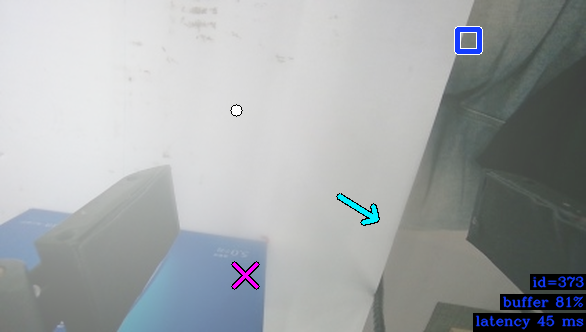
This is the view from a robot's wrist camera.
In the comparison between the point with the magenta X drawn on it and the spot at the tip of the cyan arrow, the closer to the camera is the point with the magenta X drawn on it.
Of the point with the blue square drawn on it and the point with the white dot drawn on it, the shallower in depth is the point with the white dot drawn on it.
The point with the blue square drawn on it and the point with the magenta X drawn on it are 37.8 cm apart.
